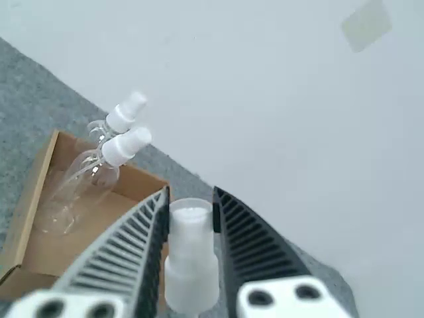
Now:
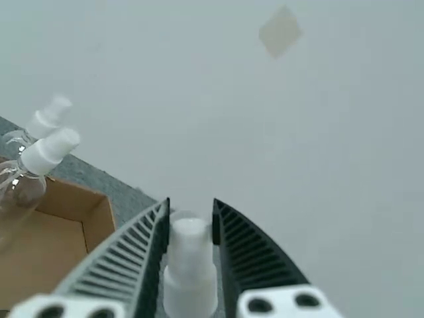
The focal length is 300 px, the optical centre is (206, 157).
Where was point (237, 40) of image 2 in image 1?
[311, 62]
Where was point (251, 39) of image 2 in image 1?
[326, 62]
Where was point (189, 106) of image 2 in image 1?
[252, 121]
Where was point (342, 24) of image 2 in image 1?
out of view
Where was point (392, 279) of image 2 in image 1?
out of view
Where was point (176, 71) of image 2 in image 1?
[245, 87]
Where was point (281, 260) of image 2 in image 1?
on the gripper
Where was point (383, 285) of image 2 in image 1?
out of view
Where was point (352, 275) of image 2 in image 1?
out of view
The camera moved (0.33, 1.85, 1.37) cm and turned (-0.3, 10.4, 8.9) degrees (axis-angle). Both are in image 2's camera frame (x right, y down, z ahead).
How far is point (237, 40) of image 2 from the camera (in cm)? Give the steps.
In image 1: (311, 62)
Lens distortion: small
Corrected for the turn = (311, 62) rotated by (0.3, -10.4, -8.9) degrees = (238, 54)
Shift in y = 54 - 40 = 14 px
Pixels from centre = 54 - 157 = -103 px
Depth = (focal length × move down - pixels from centre × move ahead) / shift = (300 × 1.85 - (-103) × 1.37) / 14 = (555 - (-141.11)) / 14 = 696.11 / 14 = 49.7 cm
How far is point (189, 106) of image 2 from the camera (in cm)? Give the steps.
In image 1: (252, 121)
Lens distortion: small
Corrected for the turn = (252, 121) rotated by (0.3, -10.4, -8.9) degrees = (191, 117)
Shift in y = 117 - 106 = 11 px
Pixels from centre = 117 - 157 = -40 px
Depth = (focal length × move down - pixels from centre × move ahead) / shift = (300 × 1.85 - (-40) × 1.37) / 11 = (555 - (-54.8)) / 11 = 609.8 / 11 = 55.4 cm
